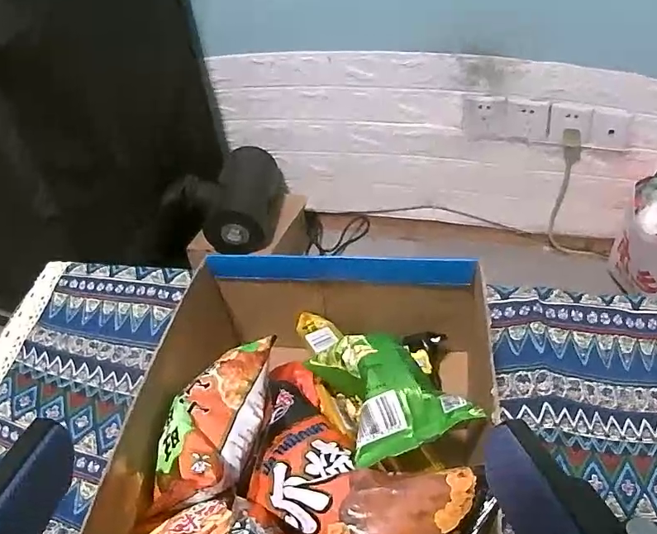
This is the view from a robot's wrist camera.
- true distance point (518, 11) to point (98, 417) (centimetres): 85
- sensor-to-point (178, 331) distance (centimetres): 37
- point (98, 417) observed depth (centimetres): 43
- point (600, 471) depth from viewpoint (centimetres): 33
- point (518, 11) distance from lens (centimetres): 74
- 3D distance between point (600, 471) and point (154, 26) (centimetres): 87
- point (142, 156) depth value (centimetres): 80
- point (207, 528) camera depth (centimetres): 28
